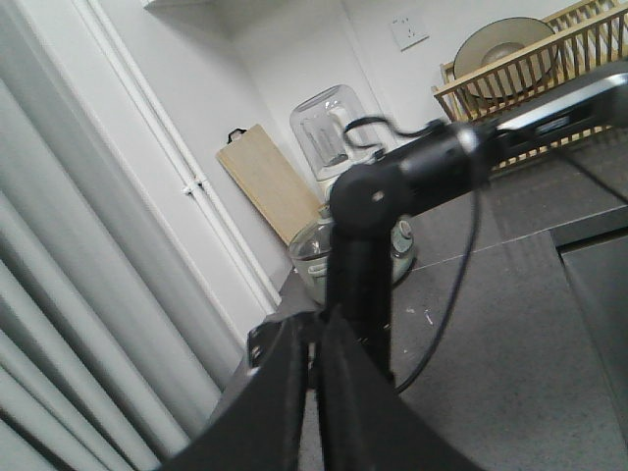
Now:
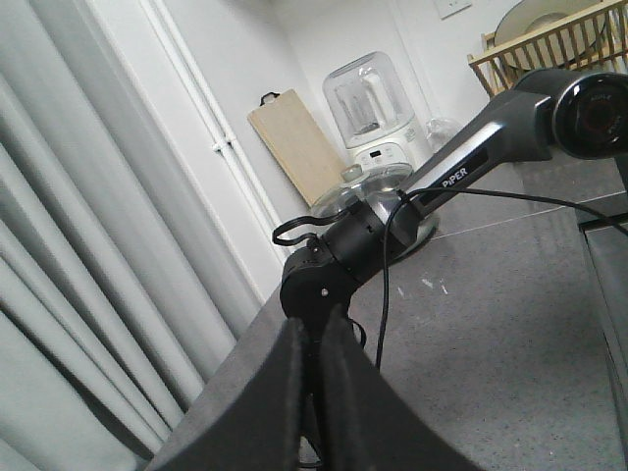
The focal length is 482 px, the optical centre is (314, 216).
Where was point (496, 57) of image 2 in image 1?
[459, 88]
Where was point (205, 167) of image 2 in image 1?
[177, 212]
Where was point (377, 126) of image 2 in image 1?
[346, 157]
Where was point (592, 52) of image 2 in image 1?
[547, 79]
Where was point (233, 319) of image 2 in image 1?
[215, 369]
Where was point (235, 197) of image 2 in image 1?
[210, 240]
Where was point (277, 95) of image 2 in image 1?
[243, 131]
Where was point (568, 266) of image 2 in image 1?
[553, 293]
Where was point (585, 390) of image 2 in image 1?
[591, 424]
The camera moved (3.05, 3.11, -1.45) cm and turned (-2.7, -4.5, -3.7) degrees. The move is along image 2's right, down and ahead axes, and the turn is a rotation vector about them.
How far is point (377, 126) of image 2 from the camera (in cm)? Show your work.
In image 1: (346, 157)
Lens distortion: small
Corrected for the turn = (346, 157) rotated by (2.7, 4.5, 3.7) degrees = (389, 137)
Shift in x = 389 - 377 = 12 px
Pixels from centre = 389 - 314 = 75 px
Depth = (focal length * move right - pixels from centre * move ahead) / shift = (482 * 3.05 - 75 * (-1.45)) / 12 = (1470.1 - (-108.75)) / 12 = 1578.85 / 12 = 131.6 cm
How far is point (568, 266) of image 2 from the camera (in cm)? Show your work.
In image 1: (553, 293)
Lens distortion: small
Corrected for the turn = (553, 293) rotated by (2.7, 4.5, 3.7) degrees = (595, 290)
Shift in x = 595 - 568 = 27 px
Pixels from centre = 595 - 314 = 281 px
Depth = (focal length * move right - pixels from centre * move ahead) / shift = (482 * 3.05 - 281 * (-1.45)) / 27 = (1470.1 - (-407.45)) / 27 = 1877.55 / 27 = 69.5 cm
